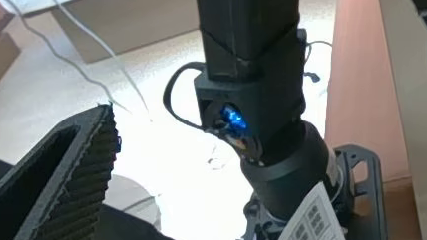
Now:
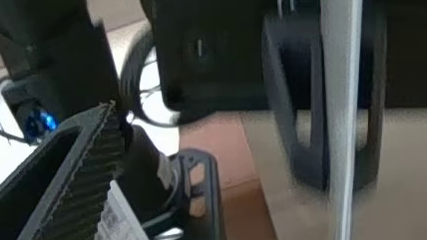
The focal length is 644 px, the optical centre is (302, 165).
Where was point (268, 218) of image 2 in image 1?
[415, 217]
